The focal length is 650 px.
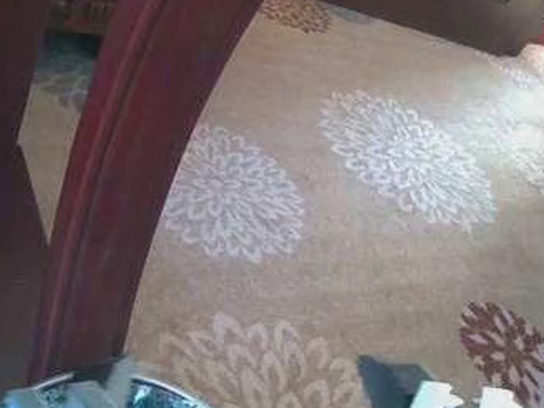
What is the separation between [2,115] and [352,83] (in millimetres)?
978

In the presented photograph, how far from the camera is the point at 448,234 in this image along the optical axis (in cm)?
128.8

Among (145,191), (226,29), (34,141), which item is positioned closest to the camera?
(226,29)

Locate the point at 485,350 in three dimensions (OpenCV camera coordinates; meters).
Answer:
(0.348, 0.242, 1.087)

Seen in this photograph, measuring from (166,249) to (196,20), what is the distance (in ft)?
1.943

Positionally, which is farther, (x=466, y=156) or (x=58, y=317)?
(x=466, y=156)

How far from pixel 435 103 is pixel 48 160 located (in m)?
1.093

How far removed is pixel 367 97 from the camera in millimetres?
1560

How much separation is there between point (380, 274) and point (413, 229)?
7.02 inches

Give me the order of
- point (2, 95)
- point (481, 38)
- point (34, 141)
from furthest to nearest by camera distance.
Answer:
point (481, 38)
point (34, 141)
point (2, 95)

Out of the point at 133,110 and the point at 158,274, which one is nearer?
the point at 133,110

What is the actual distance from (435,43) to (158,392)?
179.0cm

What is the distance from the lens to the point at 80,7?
1.038 m

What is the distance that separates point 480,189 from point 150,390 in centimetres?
116.5

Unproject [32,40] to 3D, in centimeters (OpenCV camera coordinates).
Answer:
(-27.0, -18.5, 71.6)

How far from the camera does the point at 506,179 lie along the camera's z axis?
1.574 meters

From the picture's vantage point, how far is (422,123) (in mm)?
1585

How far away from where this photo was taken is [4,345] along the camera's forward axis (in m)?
0.643

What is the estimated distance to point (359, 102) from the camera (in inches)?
59.86

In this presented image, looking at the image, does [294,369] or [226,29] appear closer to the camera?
[226,29]

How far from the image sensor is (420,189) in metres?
1.360

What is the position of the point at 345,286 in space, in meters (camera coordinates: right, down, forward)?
(0.115, 0.131, 1.039)

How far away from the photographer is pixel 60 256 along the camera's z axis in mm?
456
